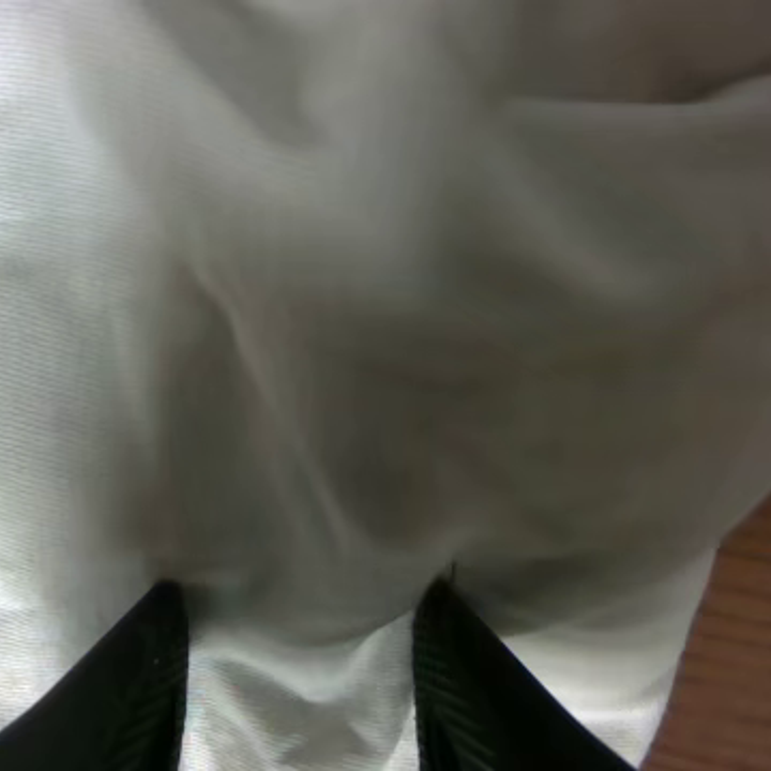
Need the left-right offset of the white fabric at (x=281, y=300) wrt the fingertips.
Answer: left 0.3 centimetres
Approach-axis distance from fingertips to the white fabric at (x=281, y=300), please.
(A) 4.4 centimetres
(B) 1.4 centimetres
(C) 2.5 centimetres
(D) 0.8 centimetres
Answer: (C) 2.5 centimetres
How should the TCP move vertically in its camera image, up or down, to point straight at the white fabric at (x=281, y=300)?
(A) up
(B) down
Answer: (A) up
